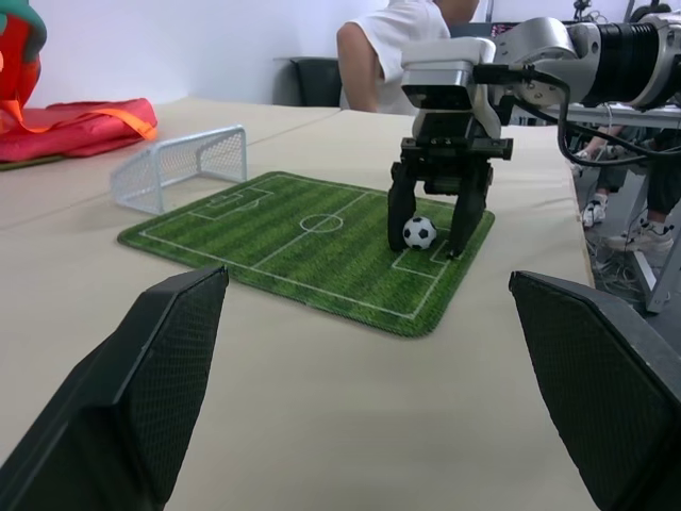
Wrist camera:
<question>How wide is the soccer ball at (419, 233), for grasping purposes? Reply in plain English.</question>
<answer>A grasp on the soccer ball at (419, 233) requires a jaw opening of about 2.2 cm.</answer>
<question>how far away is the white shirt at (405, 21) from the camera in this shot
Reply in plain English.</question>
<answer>Measured from the camera, the white shirt at (405, 21) is 96.1 cm away.</answer>
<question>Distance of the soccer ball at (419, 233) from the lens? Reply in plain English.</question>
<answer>Looking through the camera, the soccer ball at (419, 233) is about 28.3 cm away.</answer>
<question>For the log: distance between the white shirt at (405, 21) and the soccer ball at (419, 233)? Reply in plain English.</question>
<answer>The white shirt at (405, 21) and the soccer ball at (419, 233) are 86.4 cm apart.</answer>
